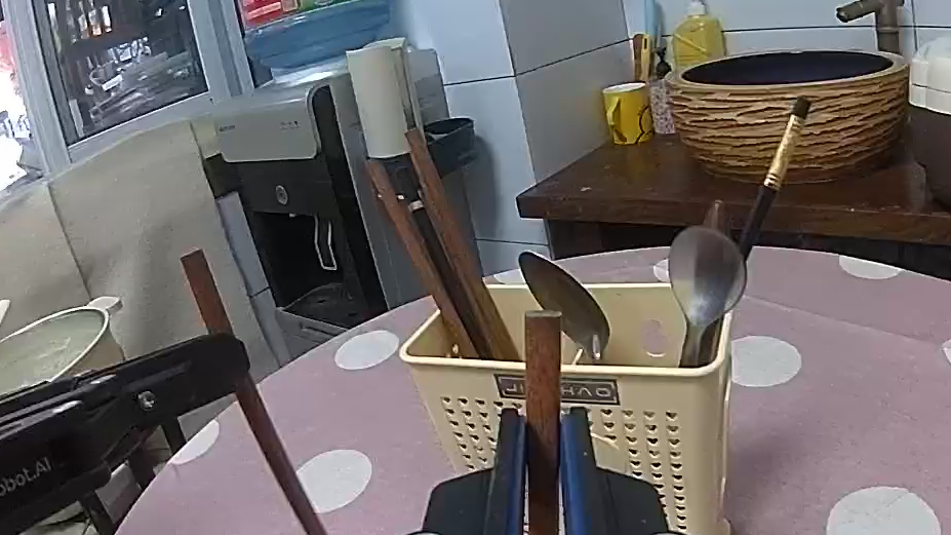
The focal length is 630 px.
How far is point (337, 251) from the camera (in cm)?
100.8
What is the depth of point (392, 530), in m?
0.386
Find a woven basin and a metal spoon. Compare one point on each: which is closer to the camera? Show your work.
Woven basin: at (734, 106), depth ~ 78.1 cm
Metal spoon: at (705, 264), depth ~ 25.5 cm
Depths: 25.5 < 78.1
Closer to the camera: metal spoon
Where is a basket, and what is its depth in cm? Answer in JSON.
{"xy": [654, 417], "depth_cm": 24.5}
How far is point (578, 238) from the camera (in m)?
1.014
